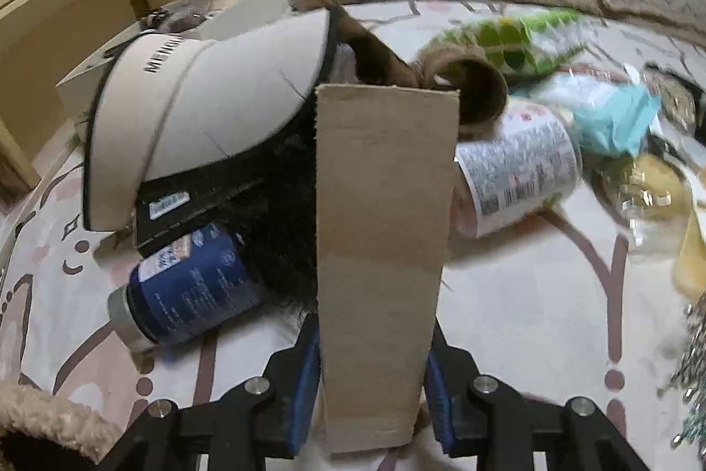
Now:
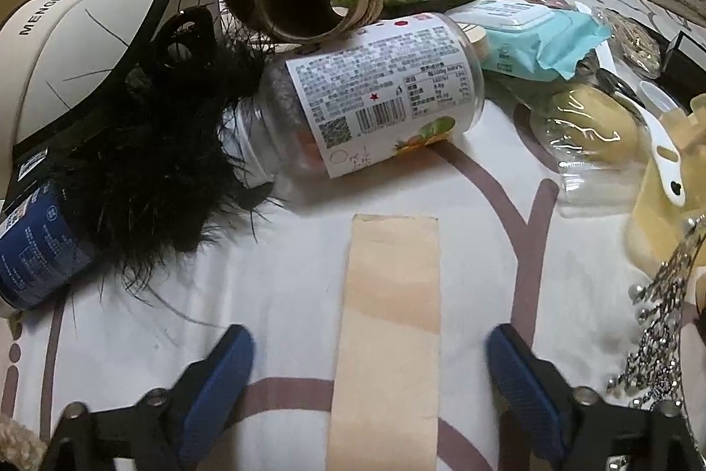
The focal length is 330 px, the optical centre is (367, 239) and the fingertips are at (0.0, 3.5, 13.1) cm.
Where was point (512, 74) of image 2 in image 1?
[591, 149]
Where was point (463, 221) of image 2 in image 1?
[570, 272]
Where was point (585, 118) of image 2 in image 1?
[645, 184]
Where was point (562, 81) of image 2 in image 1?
[629, 156]
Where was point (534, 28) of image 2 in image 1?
[606, 107]
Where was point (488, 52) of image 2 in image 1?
[574, 132]
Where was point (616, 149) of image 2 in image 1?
[668, 208]
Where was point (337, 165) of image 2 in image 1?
[483, 228]
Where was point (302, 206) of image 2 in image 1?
[450, 259]
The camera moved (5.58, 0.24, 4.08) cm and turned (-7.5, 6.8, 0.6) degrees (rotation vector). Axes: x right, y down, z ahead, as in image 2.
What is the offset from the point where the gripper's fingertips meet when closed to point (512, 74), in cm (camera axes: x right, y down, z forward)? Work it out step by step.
Match in image 1: (591, 149)
Lens distortion: too large to triangulate
Depth by eye: about 15.9 cm
Right of the camera: about 8.4 cm
Down from the camera: about -9.5 cm
From the fingertips = (right, down, depth) - fingertips = (8.4, -9.5, 15.9) - (0.0, 3.5, 13.1) = (8.4, -13.0, 2.8) cm
Would closing now pinch that exact spot? no
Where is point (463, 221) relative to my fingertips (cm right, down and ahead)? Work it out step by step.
Match in image 1: (570, 272)
Lens distortion: too large to triangulate
Depth by eye: about 13.9 cm
Right of the camera: about 4.2 cm
Down from the camera: about -0.8 cm
From the fingertips = (right, down, depth) - fingertips = (4.2, -0.8, 13.9) - (0.0, 3.5, 13.1) = (4.2, -4.3, 0.8) cm
Would closing now pinch that exact spot? no
